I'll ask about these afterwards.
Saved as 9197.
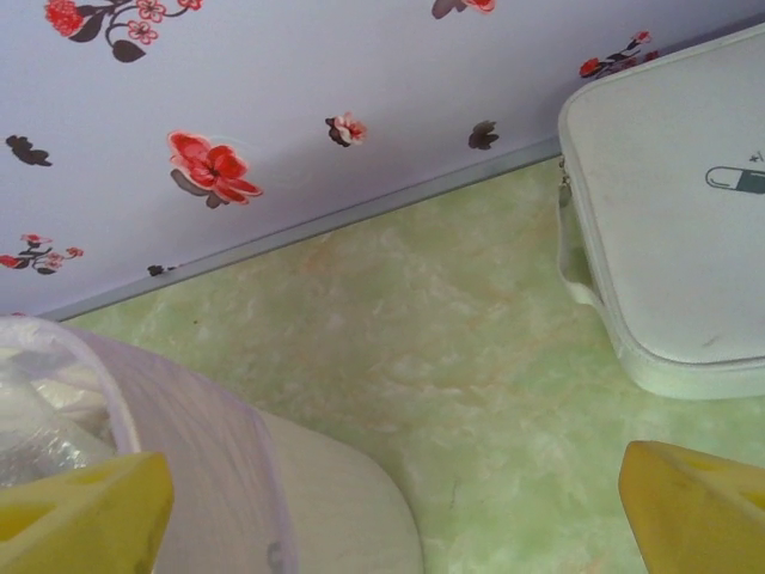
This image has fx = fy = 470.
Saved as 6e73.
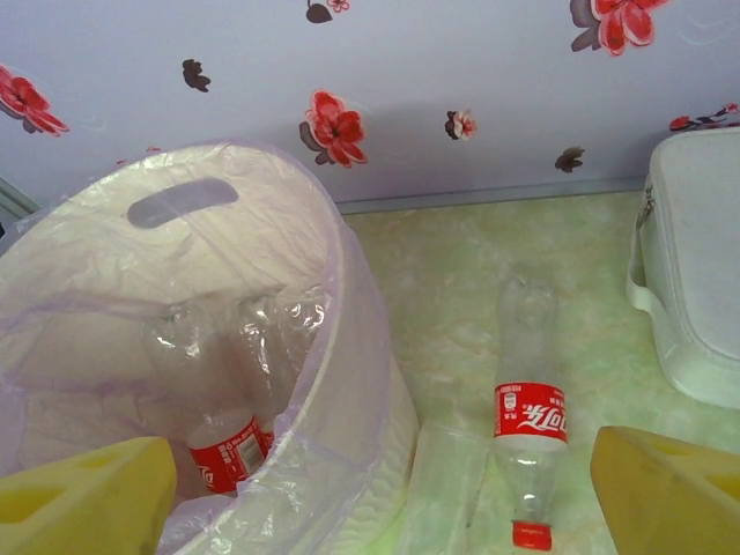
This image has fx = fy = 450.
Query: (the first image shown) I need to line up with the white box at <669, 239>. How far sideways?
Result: 19.1cm right.
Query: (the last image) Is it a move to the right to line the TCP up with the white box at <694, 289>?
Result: Yes.
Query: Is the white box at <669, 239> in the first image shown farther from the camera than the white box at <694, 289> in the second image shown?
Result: No.
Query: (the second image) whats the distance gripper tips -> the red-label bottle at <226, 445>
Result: 33.0cm.
